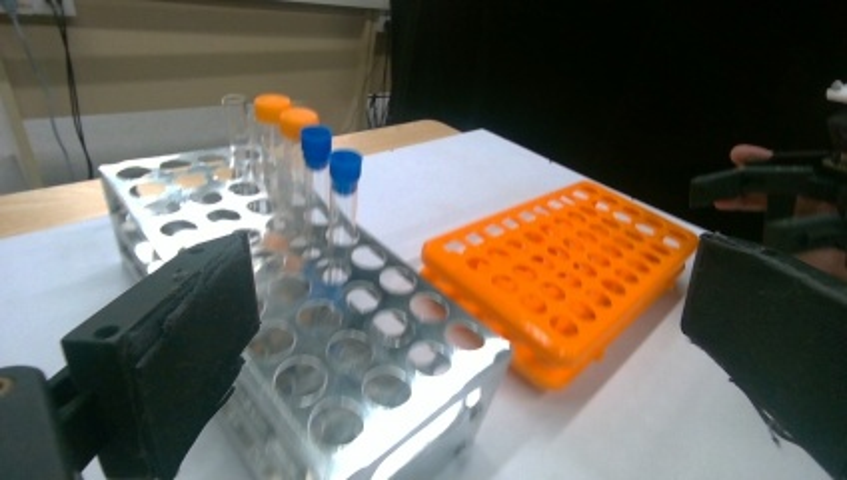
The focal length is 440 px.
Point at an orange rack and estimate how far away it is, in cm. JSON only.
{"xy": [556, 269], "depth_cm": 30.2}
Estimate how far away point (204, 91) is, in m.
1.47
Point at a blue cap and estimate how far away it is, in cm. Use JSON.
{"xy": [316, 135], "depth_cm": 22.1}
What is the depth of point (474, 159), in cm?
57.2
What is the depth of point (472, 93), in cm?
145.4
